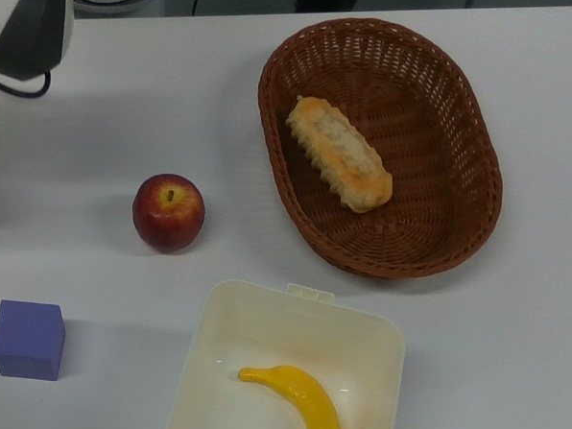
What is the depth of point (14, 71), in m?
0.71
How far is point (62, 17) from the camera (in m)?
0.69
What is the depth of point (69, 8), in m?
0.70
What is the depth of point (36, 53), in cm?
69.5
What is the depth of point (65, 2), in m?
0.70
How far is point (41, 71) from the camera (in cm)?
72.6
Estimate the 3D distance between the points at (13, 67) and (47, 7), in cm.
5.9
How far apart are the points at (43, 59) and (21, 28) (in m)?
0.03
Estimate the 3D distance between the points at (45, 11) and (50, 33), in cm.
1.7
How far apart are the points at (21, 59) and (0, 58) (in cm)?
1.7
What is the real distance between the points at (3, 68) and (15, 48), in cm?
2.8
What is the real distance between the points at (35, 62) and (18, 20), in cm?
3.7
